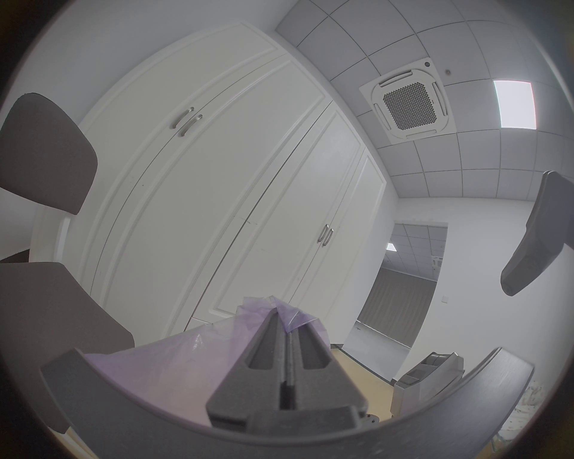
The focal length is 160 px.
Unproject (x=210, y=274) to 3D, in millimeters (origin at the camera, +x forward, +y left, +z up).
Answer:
(529, 286, -164)

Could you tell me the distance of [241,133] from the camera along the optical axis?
532mm

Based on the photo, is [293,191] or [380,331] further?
[380,331]

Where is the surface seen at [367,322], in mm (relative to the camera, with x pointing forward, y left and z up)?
(5666, -3504, -4045)

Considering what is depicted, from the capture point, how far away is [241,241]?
0.582 meters

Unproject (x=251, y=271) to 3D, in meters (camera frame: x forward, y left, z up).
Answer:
(0.614, 0.147, -0.168)

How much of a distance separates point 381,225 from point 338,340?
193.0 cm

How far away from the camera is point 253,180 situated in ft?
1.907

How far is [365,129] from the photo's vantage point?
72.22 inches

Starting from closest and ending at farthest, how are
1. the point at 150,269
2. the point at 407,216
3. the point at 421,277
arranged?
1. the point at 150,269
2. the point at 407,216
3. the point at 421,277

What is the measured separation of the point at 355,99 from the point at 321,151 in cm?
162.5

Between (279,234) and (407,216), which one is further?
(407,216)

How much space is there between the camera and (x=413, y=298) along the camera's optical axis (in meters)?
4.813

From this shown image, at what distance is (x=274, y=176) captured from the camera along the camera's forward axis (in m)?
0.627

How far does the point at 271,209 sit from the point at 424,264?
19.703 feet

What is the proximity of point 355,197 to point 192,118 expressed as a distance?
3.075ft

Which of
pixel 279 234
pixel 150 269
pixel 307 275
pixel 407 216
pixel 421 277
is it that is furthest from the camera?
pixel 421 277

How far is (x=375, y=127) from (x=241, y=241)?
230.1 centimetres

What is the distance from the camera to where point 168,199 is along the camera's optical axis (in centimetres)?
43.2

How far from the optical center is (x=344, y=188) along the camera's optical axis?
0.863 meters

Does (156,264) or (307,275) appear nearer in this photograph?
(156,264)

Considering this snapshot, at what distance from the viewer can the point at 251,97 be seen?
528mm

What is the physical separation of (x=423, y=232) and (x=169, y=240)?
14.553ft
